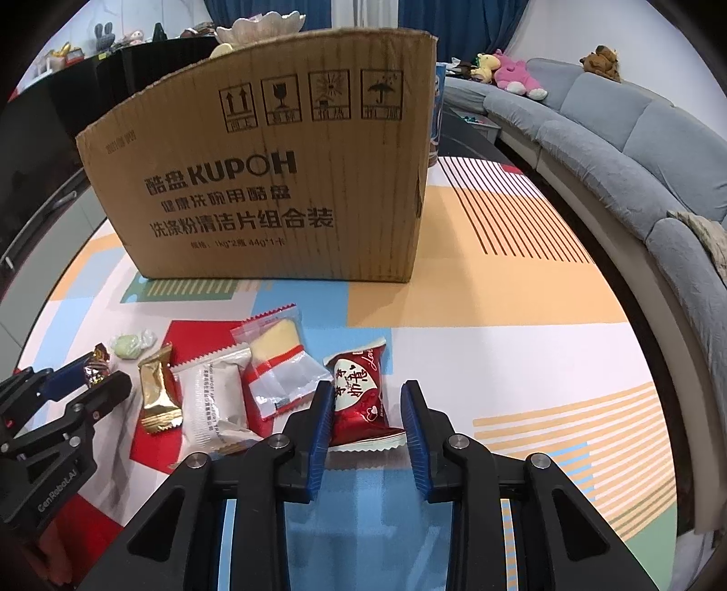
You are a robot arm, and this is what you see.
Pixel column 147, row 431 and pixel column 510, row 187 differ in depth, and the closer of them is pixel column 147, row 431.
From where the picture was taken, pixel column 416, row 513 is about 102 mm away.
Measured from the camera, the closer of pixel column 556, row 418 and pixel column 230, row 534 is pixel column 230, row 534.
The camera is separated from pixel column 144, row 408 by 116 mm.
